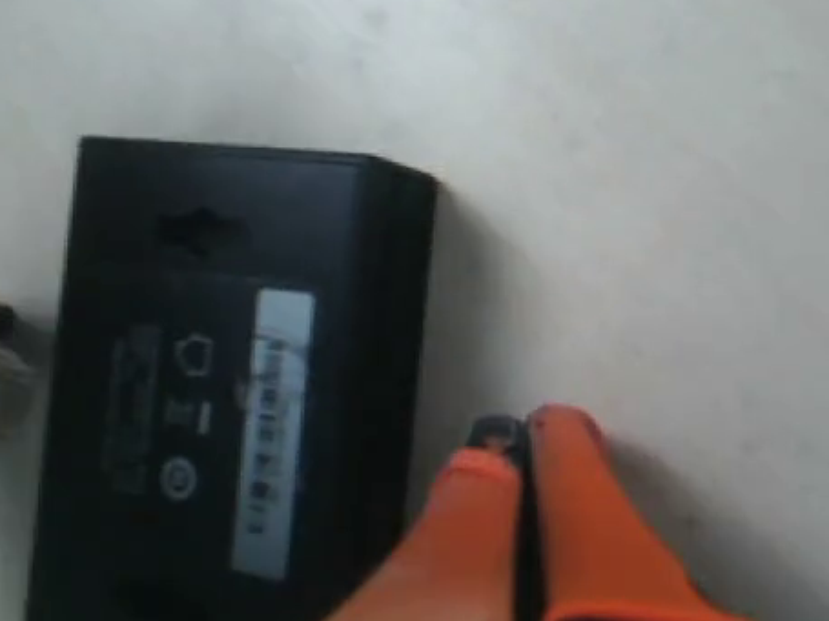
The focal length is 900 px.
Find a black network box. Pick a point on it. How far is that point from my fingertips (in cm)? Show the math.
Where the fingertips would meet: pixel (531, 482), depth: about 12.0 cm
Black network box: pixel (228, 447), depth: about 12.6 cm
Ahead = object depth - fingertip depth = 12.6 - 12.0 = 0.6 cm
Right of the fingertips: about -4.2 cm
Down from the fingertips: about -0.3 cm
Straight-line distance = sqrt(ahead^2 + right^2 + down^2) = sqrt(0.6^2 + (-4.2)^2 + (-0.3)^2) = 4.3 cm
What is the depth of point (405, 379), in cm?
13.6
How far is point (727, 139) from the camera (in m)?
0.128
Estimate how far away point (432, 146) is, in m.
0.145
